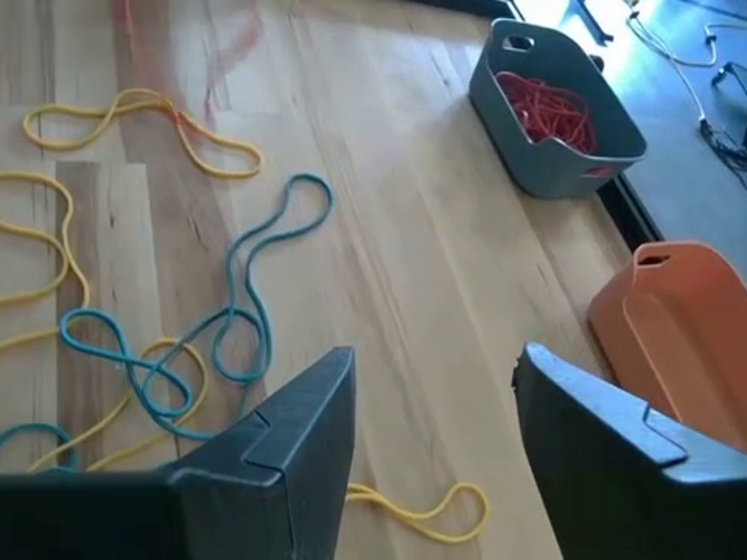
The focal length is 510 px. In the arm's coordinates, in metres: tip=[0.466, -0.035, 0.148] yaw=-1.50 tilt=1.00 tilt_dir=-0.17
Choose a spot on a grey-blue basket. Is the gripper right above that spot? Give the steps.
Grey-blue basket: pixel (531, 52)
Where the gripper would land: (298, 499)
Offset right in the picture ≈ 0.160 m
Offset up in the picture ≈ 0.378 m
Picture right, in the arm's axes = (cos(yaw), sin(yaw)) = (cos(-1.50), sin(-1.50)) = (0.071, -0.997)
Picture up, in the arm's axes = (-sin(yaw), cos(yaw)) = (0.997, 0.071)
Move = offset right · picture right + offset up · picture up = 0.160 · (0.071, -0.997) + 0.378 · (0.997, 0.071) = (0.388, -0.133) m
New position = tip + move = (0.466, -0.035) + (0.388, -0.133) = (0.854, -0.168) m
Length of the move = √(0.388² + (-0.133)²) = 0.410 m
Lined up (within 0.02 m)? 0.410 ≥ 0.02, so no
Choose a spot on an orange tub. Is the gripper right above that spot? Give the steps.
Orange tub: pixel (697, 352)
Where the gripper would land: (298, 499)
Offset right in the picture ≈ 0.284 m
Offset up in the picture ≈ 0.120 m
Picture right, in the arm's axes = (cos(yaw), sin(yaw)) = (cos(-1.50), sin(-1.50)) = (0.071, -0.997)
Picture up, in the arm's axes = (-sin(yaw), cos(yaw)) = (0.997, 0.071)
Move = offset right · picture right + offset up · picture up = 0.284 · (0.071, -0.997) + 0.120 · (0.997, 0.071) = (0.140, -0.275) m
New position = tip + move = (0.466, -0.035) + (0.140, -0.275) = (0.606, -0.310) m
Length of the move = √(0.140² + (-0.275)²) = 0.309 m
Lined up (within 0.02 m)? 0.309 ≥ 0.02, so no
